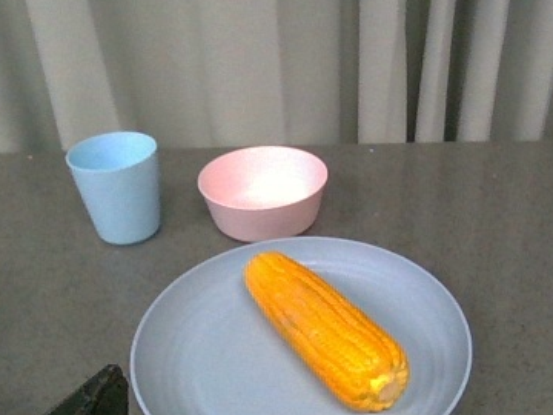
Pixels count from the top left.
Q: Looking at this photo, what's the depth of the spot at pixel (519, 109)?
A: 71.1 cm.
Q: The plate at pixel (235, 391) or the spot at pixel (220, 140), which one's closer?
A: The plate at pixel (235, 391).
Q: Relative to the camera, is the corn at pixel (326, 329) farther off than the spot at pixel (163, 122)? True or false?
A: False.
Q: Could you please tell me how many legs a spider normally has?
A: Eight legs
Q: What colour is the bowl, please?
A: Pink
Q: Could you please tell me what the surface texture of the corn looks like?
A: Rows of bumpy kernels
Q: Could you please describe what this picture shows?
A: An ear of corn lies on a plate on a dark tabletop, with a cup and a bowl behind it and a curtain in the background.
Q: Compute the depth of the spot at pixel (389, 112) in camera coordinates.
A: 69.9 cm.
